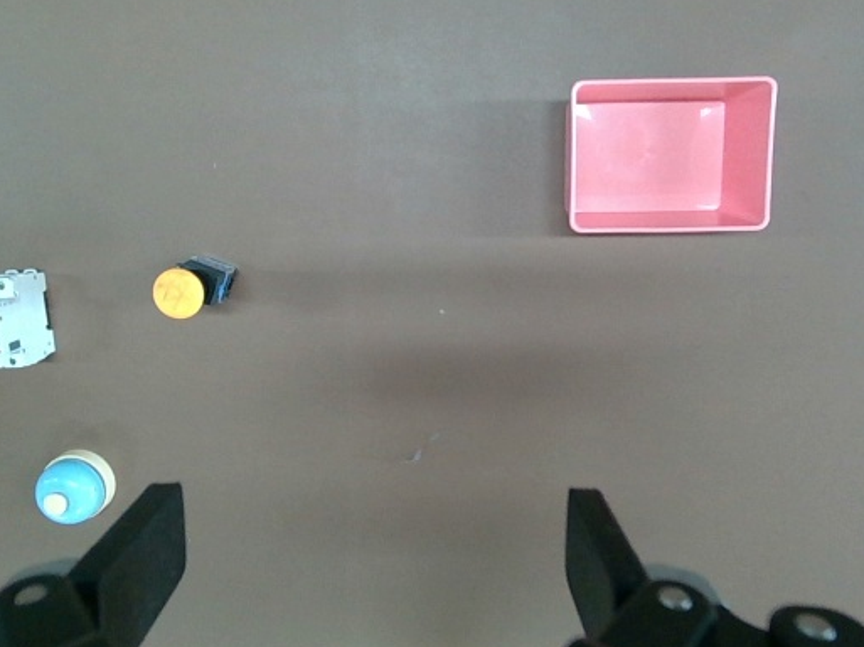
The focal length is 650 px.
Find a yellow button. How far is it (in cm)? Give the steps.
Position in the image: (176, 290)
Edge pixels: (160, 275), (196, 311)
Size in the image = sqrt((196 - 160)**2 + (311 - 275)**2) = 51 px
Real size ~ 3.8 cm
Depth = focal length * real size / size in the image = 650 * 3.8 / 51 = 48.4 cm
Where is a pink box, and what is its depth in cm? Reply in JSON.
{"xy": [669, 155], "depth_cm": 53.4}
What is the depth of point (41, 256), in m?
0.574
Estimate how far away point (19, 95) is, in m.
0.551
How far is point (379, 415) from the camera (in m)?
0.583
